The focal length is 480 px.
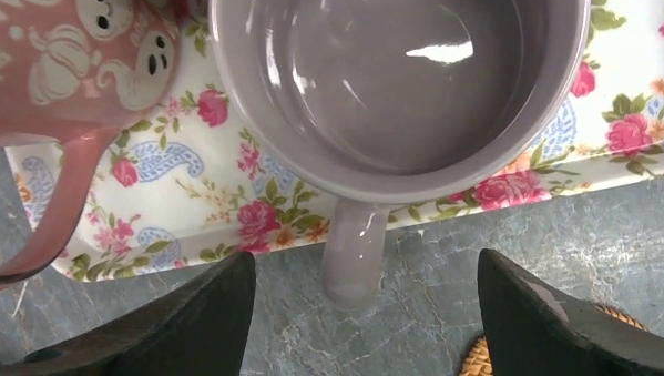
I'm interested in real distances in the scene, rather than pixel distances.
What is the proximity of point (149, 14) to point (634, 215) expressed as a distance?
8.28 inches

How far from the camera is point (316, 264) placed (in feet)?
0.73

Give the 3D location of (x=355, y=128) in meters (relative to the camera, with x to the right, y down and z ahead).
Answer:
(0.007, -0.018, 0.146)

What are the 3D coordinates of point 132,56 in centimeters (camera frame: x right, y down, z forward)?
(-7.1, -4.7, 17.8)

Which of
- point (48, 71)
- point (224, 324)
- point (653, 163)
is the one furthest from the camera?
point (653, 163)

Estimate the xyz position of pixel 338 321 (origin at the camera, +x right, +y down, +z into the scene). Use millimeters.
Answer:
(4, 63, 226)

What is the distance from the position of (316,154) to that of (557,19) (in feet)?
0.23

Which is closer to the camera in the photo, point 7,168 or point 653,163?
point 653,163

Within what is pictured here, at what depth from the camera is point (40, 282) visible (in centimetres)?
25.4

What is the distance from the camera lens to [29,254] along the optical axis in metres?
0.16

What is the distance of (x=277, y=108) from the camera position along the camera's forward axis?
135 millimetres

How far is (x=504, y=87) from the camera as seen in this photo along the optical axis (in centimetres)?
13.5

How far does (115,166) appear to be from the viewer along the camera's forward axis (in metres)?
0.23

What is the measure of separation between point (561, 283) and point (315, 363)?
0.396 ft

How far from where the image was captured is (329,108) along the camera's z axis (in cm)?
14.6

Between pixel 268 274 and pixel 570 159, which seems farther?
pixel 268 274

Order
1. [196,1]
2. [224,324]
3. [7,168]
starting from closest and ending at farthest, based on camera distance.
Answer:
1. [224,324]
2. [196,1]
3. [7,168]

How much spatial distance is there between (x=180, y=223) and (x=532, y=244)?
16.1 cm

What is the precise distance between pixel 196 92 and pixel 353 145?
0.10 m

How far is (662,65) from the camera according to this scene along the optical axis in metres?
0.18

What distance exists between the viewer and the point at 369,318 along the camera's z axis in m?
0.22

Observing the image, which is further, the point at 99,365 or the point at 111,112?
the point at 111,112

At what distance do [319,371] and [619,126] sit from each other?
0.17 meters
